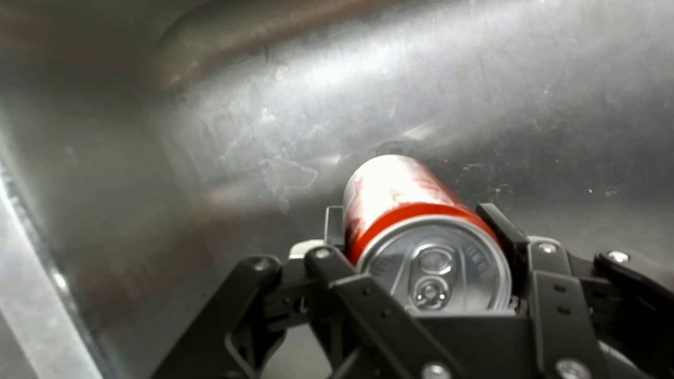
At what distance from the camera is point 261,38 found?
9.04 inches

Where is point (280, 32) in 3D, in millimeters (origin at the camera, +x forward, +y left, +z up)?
(229, 35, 94)

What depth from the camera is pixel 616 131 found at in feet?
0.788

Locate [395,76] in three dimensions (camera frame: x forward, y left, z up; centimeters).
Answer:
(23.4, -3.4, 7.0)

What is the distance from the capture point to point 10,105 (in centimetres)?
12.3

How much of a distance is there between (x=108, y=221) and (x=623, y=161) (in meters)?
0.288

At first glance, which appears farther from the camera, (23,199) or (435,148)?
(435,148)

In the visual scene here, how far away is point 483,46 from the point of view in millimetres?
230

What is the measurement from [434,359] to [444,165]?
18.6cm

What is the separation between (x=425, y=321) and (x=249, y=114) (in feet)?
0.598

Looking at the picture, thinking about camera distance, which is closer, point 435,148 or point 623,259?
point 623,259

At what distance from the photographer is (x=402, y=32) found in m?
0.229

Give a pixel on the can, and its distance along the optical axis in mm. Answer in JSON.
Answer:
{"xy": [397, 185], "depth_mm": 166}

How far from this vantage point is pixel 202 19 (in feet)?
0.728

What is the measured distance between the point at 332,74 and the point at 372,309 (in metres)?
0.174

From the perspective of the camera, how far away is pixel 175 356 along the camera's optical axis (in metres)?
0.084

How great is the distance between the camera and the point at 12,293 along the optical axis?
0.413ft

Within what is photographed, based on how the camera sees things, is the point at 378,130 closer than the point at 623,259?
No
